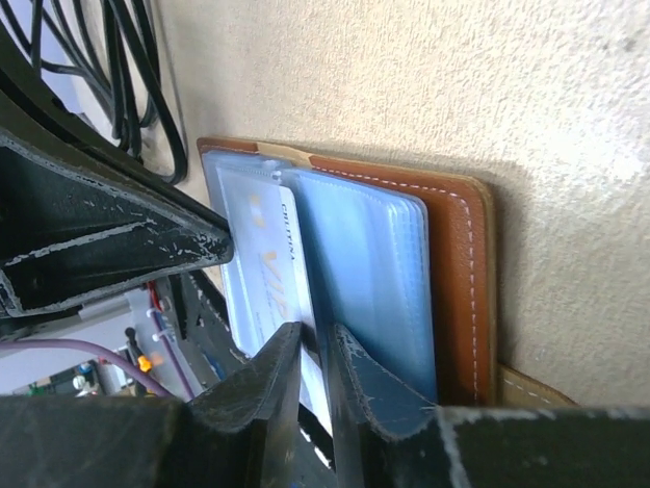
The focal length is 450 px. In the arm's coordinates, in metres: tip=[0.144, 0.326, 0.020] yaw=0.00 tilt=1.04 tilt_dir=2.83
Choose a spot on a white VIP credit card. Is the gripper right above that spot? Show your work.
White VIP credit card: pixel (268, 286)
Going straight down, the gripper lands at: (312, 335)
Error right in the image ≈ -0.028 m
Error up in the image ≈ 0.003 m
Image right, in the arm's axes = (cos(yaw), sin(yaw)) = (cos(0.00), sin(0.00)) = (1.000, 0.000)
Image up, in the arm's axes = (-sin(yaw), cos(yaw)) = (0.000, 1.000)
Move = error right × image right + error up × image up = -0.028 × (1.000, 0.000) + 0.003 × (0.000, 1.000) = (-0.028, 0.003) m
Target = tip + move = (0.144, 0.326) + (-0.028, 0.003) = (0.116, 0.329) m
Distance to move = √((-0.028)² + 0.003²) = 0.028 m
Lined up (within 0.02 m)? 0.028 ≥ 0.02, so no
